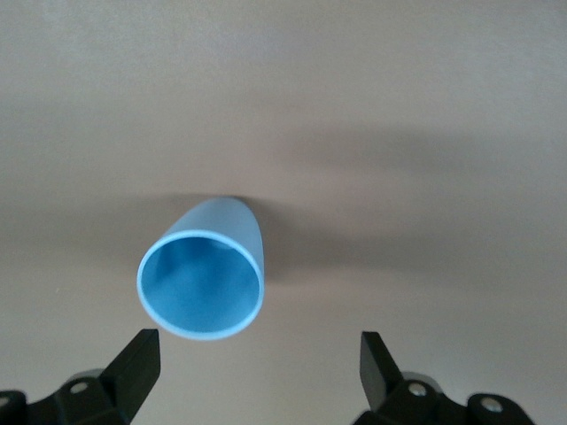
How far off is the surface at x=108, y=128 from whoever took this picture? 10.9 inches.
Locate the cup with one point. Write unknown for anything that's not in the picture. x=203, y=279
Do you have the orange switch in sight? No.
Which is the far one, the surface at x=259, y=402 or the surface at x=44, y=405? The surface at x=259, y=402.
